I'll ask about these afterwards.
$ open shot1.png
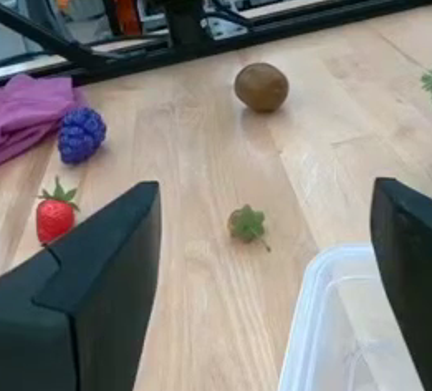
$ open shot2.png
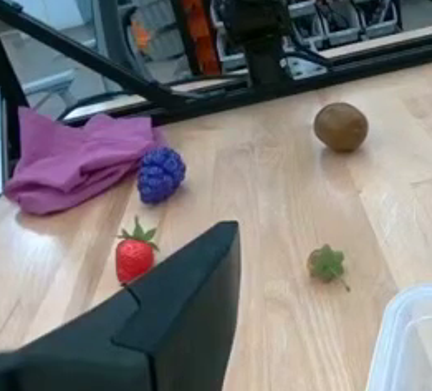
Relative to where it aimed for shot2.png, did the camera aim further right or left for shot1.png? right
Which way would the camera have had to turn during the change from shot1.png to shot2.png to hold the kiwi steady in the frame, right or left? right
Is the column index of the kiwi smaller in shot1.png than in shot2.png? yes
